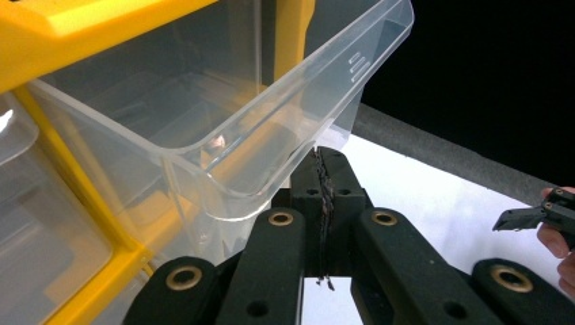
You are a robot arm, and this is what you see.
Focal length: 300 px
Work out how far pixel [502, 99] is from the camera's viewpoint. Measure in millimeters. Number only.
1075
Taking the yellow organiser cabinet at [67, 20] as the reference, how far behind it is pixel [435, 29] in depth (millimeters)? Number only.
999
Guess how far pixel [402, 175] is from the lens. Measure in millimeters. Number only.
450
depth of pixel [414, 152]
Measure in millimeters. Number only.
1348
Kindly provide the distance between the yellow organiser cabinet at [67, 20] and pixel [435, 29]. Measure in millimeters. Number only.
1244
